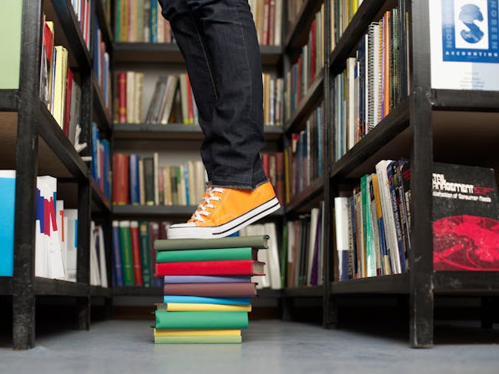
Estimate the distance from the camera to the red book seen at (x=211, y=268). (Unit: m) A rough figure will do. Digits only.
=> 2.6
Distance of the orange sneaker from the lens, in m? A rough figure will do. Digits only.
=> 2.6
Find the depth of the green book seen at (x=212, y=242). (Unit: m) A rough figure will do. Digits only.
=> 2.6
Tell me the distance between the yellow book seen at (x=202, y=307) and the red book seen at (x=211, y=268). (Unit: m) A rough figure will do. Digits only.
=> 0.1
